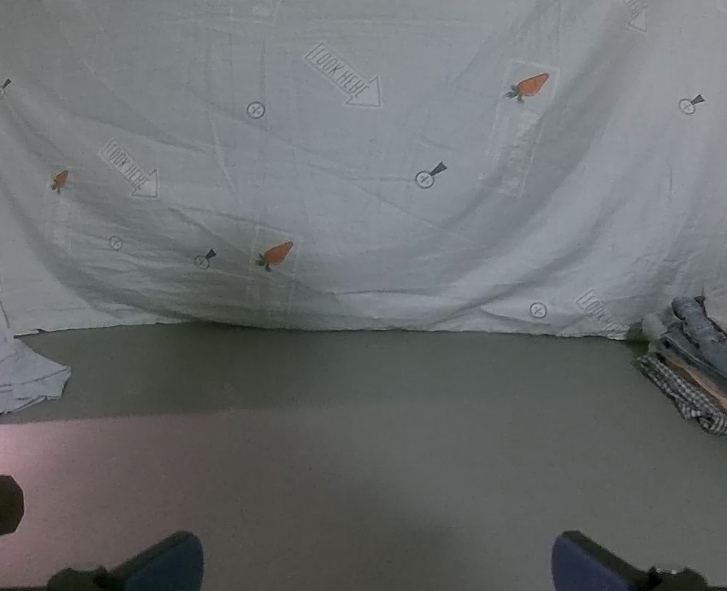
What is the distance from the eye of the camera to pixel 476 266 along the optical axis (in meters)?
0.937

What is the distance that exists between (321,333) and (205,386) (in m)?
0.257

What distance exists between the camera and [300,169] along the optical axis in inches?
36.62

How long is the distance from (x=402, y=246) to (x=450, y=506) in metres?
0.487

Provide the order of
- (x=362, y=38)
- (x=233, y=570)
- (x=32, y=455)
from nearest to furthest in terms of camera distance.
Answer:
(x=233, y=570) → (x=32, y=455) → (x=362, y=38)

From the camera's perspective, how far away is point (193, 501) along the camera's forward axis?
0.567 m

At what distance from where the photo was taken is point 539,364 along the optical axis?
886 mm

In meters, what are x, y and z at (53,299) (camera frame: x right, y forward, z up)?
(-0.686, 1.087, 0.020)

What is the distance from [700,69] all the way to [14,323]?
5.024 ft

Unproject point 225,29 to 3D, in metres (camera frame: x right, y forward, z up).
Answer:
(-0.248, 0.899, 0.494)

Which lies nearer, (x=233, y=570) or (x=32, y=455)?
(x=233, y=570)

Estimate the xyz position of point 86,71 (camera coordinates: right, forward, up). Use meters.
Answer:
(-0.546, 0.942, 0.473)

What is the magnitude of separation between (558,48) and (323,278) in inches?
22.86

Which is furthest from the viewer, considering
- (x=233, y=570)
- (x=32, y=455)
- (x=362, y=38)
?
(x=362, y=38)

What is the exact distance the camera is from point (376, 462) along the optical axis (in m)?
0.636

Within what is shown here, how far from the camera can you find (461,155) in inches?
35.35

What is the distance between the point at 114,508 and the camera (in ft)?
1.798

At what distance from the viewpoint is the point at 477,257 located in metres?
0.933

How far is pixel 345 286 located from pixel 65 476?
1.814 feet

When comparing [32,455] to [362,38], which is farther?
[362,38]

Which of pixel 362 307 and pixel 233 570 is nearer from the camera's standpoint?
pixel 233 570

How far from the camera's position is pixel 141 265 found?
101.6 cm

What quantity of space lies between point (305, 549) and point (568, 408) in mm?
441
